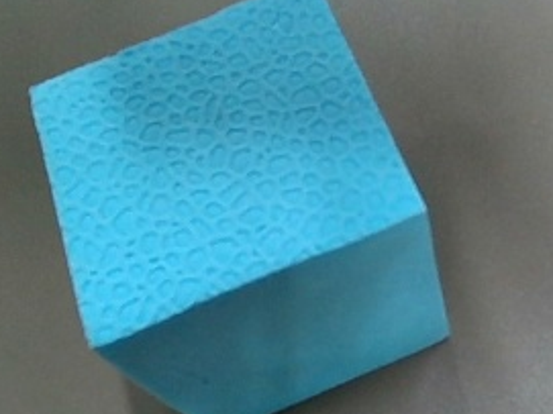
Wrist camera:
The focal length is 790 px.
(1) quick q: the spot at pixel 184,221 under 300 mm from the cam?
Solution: Yes.
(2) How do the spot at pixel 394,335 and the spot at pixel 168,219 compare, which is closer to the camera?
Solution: spot at pixel 168,219
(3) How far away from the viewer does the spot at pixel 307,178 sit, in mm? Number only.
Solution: 139
